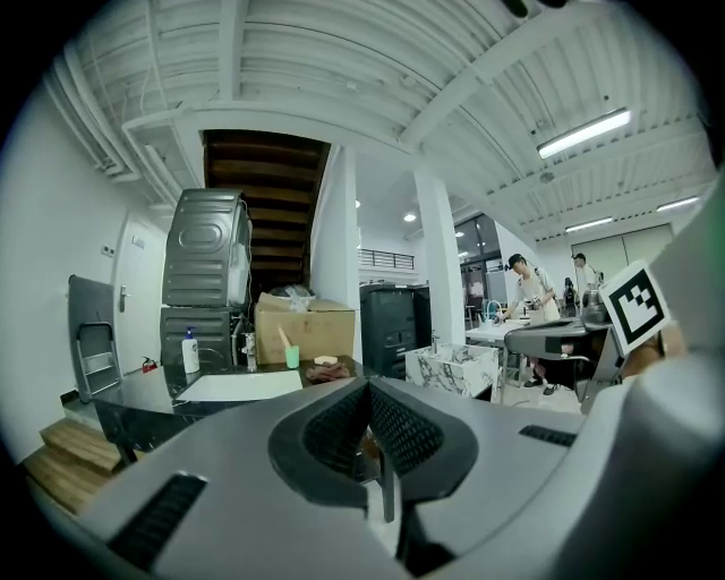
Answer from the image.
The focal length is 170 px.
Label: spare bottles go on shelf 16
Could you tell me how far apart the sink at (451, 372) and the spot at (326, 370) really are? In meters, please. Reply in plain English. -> Approximately 0.64 meters.
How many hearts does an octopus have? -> Three hearts
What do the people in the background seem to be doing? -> They seem to be working while standing at tables.
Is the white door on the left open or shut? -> Shut
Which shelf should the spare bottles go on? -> The spare bottles should go on shelf 16.
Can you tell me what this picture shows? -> A wide-angle view past a dark gripper shows a white-walled workspace with a black table, a cardboard box under some stairs, a marble-patterned basin and people working in the background.
